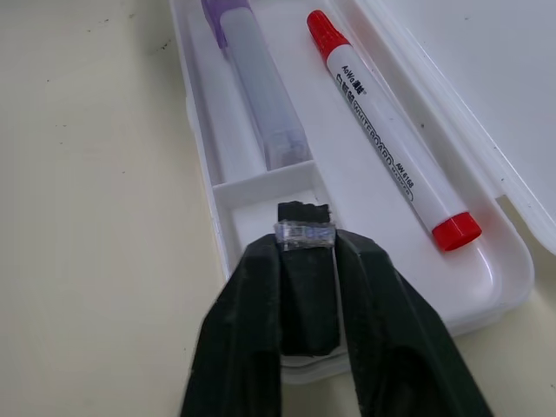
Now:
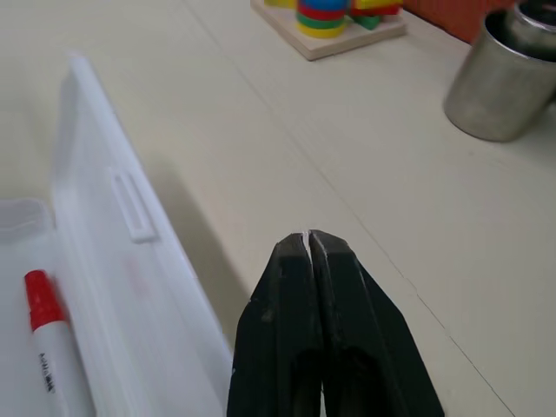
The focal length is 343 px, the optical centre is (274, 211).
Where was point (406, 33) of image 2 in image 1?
out of view
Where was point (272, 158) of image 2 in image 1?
out of view
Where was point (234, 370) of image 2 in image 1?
on the gripper
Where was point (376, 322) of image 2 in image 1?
on the gripper
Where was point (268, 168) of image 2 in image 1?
out of view
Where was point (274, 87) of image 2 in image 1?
out of view
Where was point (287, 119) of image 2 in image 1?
out of view
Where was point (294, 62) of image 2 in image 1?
out of view
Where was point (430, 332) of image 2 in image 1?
out of view
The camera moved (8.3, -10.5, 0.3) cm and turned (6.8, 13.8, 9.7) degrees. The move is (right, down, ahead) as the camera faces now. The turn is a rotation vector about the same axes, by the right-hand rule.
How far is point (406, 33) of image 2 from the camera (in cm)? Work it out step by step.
Match in image 1: out of view, so can't triangulate
Depth by eye ≈ 37.0 cm
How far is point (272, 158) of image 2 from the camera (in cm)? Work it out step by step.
Match in image 1: out of view, so can't triangulate
Depth by eye ≈ 24.7 cm
